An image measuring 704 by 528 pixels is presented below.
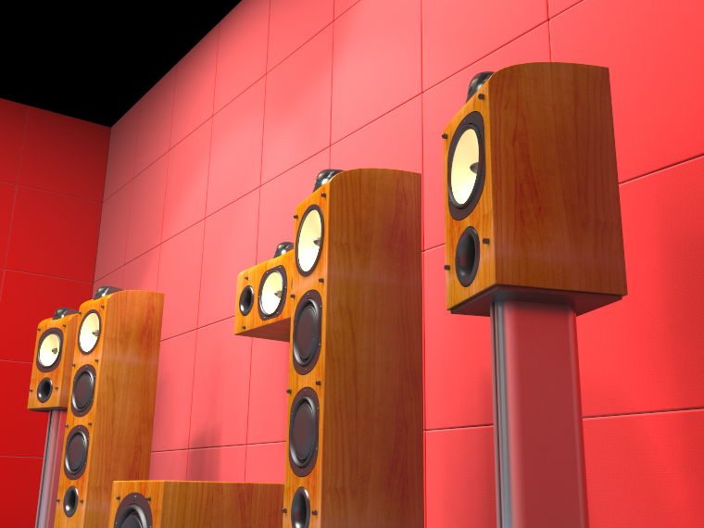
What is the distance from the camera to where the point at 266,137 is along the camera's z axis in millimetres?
3295

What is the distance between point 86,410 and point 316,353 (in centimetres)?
144

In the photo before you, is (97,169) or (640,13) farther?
(97,169)

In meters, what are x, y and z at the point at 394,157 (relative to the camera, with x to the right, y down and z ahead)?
(0.13, -0.33, 2.54)

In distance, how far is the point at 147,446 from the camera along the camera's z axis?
2.92 metres

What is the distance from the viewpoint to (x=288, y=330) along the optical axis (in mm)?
2625

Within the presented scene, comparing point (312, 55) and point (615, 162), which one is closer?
point (615, 162)

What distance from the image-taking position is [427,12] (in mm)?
2522

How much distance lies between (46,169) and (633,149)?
3.88 m

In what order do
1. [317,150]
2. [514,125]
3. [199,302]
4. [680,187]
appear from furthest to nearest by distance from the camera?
[199,302] → [317,150] → [680,187] → [514,125]

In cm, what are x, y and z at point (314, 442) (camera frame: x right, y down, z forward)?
(-7, 36, 165)

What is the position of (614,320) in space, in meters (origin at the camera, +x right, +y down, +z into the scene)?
(0.56, 0.12, 1.76)

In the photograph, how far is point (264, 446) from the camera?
2.89 meters

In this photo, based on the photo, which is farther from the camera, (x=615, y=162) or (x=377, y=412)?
(x=377, y=412)

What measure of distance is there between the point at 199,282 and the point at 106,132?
194 cm

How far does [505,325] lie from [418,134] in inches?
48.7

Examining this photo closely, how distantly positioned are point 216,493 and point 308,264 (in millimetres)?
692

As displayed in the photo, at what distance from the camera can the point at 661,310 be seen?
167 cm

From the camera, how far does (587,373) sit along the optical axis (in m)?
1.80

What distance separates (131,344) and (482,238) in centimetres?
194

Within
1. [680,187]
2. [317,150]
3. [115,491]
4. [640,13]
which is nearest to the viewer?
[680,187]

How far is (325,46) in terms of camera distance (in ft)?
9.91

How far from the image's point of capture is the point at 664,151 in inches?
68.0
